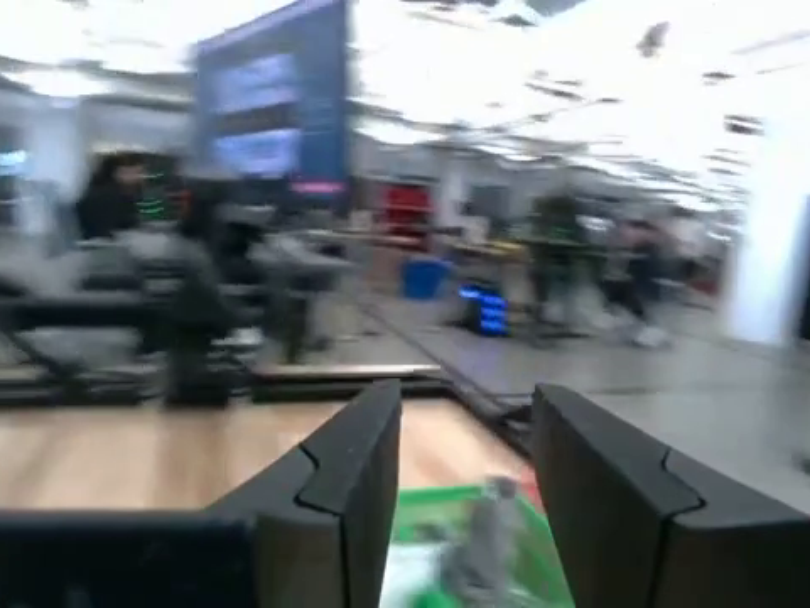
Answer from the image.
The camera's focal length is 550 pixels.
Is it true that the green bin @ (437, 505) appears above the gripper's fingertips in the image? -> No.
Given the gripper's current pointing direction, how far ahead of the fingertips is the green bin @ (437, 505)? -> 0.262 m ahead.
